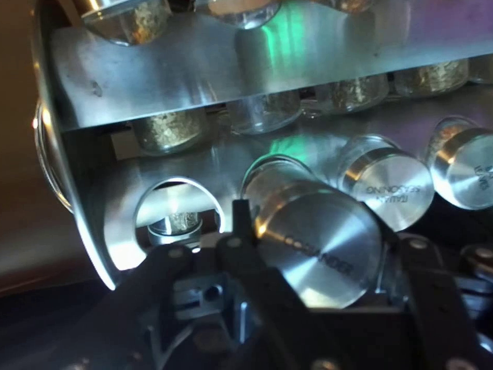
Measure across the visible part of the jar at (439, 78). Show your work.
True span ≈ 4.7 cm
Edge pixels: (394, 87), (468, 73)
Span in the image = √((468 − 394)² + (87 − 73)²) = 75 px
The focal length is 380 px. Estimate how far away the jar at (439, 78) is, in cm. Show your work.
Depth = focal length × true span / span in the image = 380 × 4.7 / 75 = 23.8 cm
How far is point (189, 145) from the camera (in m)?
0.208
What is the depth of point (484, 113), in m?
0.228
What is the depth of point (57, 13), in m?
0.194
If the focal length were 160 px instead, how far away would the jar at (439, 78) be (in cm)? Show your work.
Depth = focal length × true span / span in the image = 160 × 4.7 / 75 = 10.0 cm
